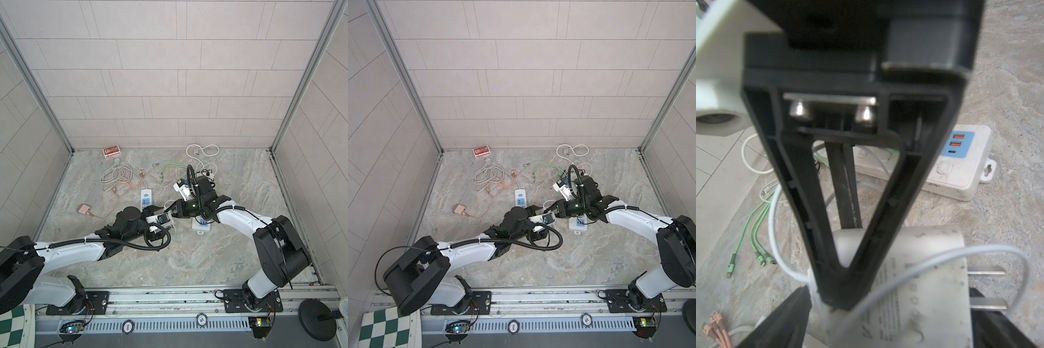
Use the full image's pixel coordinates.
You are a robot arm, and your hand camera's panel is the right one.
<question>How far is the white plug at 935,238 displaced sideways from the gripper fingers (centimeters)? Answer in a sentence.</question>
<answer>Measured sideways from the fingers, the position of the white plug at 935,238 is 2.0 cm to the right.</answer>
